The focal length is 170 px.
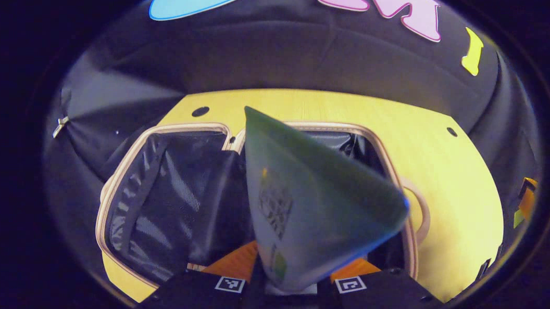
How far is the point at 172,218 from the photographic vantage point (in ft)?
0.62

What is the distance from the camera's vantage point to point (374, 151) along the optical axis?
0.23 m

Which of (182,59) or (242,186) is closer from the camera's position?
(242,186)

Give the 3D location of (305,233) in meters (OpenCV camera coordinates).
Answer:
(0.012, 0.035, 0.058)

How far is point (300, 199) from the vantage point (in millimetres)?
60

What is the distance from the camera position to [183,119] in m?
0.43

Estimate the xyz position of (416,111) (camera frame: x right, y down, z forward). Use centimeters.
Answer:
(50.2, -19.1, 42.2)

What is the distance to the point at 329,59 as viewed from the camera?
34.7 centimetres

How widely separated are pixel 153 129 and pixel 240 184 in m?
0.28

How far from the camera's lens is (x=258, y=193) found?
0.08 metres

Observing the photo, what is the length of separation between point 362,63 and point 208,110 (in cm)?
45.6

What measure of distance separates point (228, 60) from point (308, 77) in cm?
22.6

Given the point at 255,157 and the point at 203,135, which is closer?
the point at 255,157

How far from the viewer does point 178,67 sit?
0.38 meters

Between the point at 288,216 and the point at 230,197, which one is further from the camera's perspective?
the point at 230,197

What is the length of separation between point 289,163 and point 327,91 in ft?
1.65

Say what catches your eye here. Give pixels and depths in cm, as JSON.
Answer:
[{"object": "green tube", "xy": [313, 206], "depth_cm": 5.5}, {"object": "open suitcase", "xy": [167, 201], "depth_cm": 20.7}]

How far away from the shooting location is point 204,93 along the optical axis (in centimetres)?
52.5
